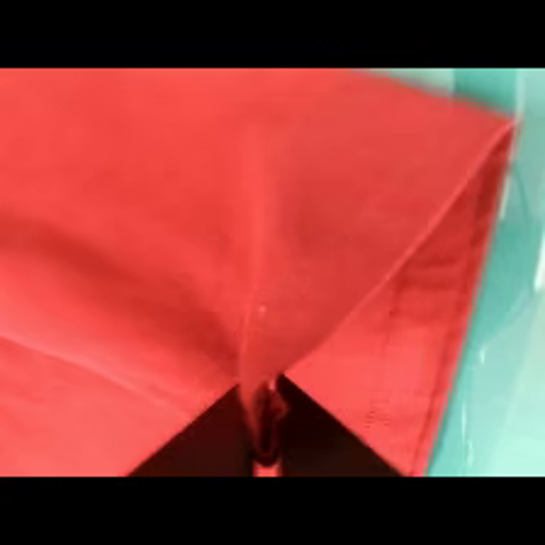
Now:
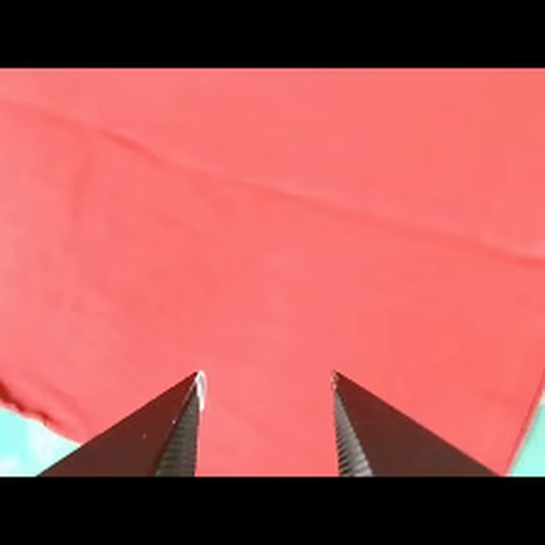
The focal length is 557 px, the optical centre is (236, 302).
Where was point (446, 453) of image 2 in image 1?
on the gripper
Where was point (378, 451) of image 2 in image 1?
on the gripper
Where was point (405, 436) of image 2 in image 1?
on the gripper
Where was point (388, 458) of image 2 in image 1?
on the gripper
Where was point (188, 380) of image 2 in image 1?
on the gripper
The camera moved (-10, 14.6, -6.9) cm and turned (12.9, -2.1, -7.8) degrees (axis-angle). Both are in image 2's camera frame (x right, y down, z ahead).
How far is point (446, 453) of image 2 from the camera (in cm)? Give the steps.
In image 1: it moves with the camera, so can't triangulate
Depth ≈ 11.0 cm
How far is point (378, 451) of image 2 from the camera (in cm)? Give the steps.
In image 1: it moves with the camera, so can't triangulate
Depth ≈ 11.7 cm
